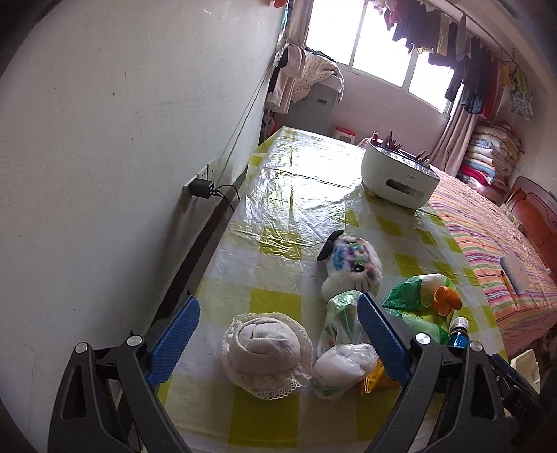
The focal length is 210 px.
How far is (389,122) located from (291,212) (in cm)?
265.1

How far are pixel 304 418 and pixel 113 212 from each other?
1.321 feet

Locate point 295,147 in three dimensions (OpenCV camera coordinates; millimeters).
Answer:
(56, -293, 660)

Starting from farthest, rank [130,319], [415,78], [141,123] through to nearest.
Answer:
[415,78]
[130,319]
[141,123]

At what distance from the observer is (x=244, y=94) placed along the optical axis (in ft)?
2.70

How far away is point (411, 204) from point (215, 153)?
67.2 centimetres

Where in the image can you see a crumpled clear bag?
(343, 317)

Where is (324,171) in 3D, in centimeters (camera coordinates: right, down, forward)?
(12.4, -17.2, 54.4)

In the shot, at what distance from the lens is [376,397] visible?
152mm

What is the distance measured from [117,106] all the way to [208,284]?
0.31 meters

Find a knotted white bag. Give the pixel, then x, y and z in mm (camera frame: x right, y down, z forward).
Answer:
(343, 362), at (47, 92, 131)

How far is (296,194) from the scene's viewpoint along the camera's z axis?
41.5 centimetres

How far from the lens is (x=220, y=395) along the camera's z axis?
0.455 feet

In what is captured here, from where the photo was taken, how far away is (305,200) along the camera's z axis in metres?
0.41

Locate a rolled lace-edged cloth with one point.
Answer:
(263, 348)

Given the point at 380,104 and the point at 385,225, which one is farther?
the point at 380,104

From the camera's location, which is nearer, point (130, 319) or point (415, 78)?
point (130, 319)

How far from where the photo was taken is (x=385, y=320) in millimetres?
83

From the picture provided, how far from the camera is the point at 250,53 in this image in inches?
26.92

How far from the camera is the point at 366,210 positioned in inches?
17.00

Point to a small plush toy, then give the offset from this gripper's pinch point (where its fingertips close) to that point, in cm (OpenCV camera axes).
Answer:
[352,267], offset (8.1, -0.1, 9.4)
